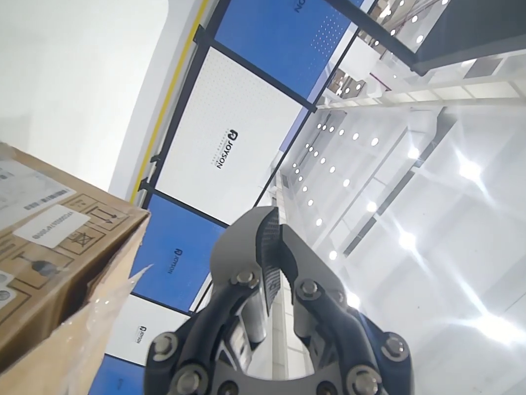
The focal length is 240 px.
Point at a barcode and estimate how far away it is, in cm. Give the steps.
Location: (61, 193)
Edge pixels: (25, 209), (68, 189)
Size in pixels = √((68 − 25)² + (209 − 189)²) = 47 px
Real size ≈ 4.2 cm
Depth = focal length × real size / size in pixels = 240 × 4.2 / 47 = 21.4 cm
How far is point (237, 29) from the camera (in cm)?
188.5
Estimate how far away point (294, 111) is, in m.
2.165
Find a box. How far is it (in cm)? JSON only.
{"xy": [37, 232], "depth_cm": 16.9}
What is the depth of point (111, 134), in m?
0.402
